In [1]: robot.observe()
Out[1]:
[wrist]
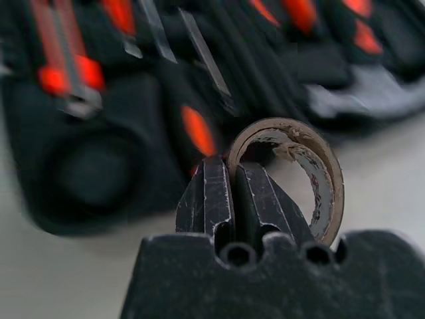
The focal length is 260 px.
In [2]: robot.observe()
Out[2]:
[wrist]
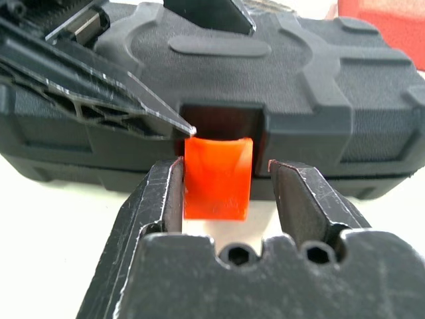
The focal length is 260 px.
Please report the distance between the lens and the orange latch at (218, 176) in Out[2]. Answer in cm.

10.7

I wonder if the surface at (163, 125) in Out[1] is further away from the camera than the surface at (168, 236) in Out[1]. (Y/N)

Y.

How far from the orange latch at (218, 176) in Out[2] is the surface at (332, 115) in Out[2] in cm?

5.7

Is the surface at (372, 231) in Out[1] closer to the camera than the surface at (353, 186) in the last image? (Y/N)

Y.

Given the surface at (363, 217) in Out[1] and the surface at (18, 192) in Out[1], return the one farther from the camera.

surface at (363, 217) in Out[1]

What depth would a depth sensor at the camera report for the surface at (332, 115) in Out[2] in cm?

11.6

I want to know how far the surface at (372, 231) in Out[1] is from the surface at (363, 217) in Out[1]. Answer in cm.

11.2

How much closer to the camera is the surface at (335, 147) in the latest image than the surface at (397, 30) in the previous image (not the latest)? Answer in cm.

7.3

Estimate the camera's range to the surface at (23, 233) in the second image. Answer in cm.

12.8

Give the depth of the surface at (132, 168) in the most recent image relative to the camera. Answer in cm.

13.3

